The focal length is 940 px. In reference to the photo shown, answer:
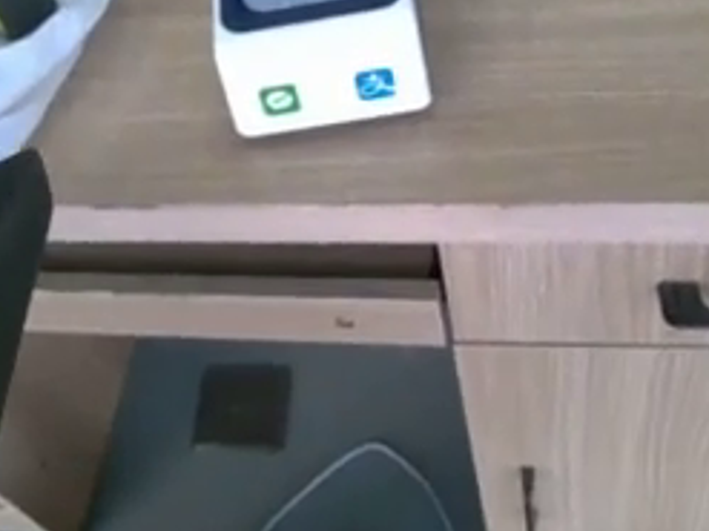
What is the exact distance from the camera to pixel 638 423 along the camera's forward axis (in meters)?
0.60

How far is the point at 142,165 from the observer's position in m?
0.46

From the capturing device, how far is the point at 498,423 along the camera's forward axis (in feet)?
2.04

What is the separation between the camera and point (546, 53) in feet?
1.55

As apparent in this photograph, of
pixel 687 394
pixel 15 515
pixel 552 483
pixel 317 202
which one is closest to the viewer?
pixel 317 202

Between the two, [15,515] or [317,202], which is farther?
[15,515]

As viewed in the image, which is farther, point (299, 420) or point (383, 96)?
point (299, 420)

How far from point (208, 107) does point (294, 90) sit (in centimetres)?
6.4

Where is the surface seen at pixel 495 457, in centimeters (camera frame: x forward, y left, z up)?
(66.7, -9.8, -13.4)

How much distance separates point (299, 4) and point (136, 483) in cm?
79.6

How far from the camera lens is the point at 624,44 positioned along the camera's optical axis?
471 millimetres

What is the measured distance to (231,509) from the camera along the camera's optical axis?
41.63 inches

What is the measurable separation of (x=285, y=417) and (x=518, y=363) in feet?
1.98

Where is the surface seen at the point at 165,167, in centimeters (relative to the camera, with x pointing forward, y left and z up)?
(45.7, 9.3, 4.8)

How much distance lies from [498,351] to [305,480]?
580 mm

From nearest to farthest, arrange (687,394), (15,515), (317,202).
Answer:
(317,202) < (687,394) < (15,515)

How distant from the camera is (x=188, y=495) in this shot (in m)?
1.07

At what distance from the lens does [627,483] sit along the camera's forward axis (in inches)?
26.67

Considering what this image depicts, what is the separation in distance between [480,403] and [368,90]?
9.70 inches

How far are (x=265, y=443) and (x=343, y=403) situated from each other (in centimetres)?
10.1

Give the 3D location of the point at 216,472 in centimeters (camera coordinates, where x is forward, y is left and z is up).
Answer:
(108.5, 15.8, -23.6)

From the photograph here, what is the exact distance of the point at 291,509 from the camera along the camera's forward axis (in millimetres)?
1048

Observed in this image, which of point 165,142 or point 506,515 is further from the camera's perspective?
point 506,515
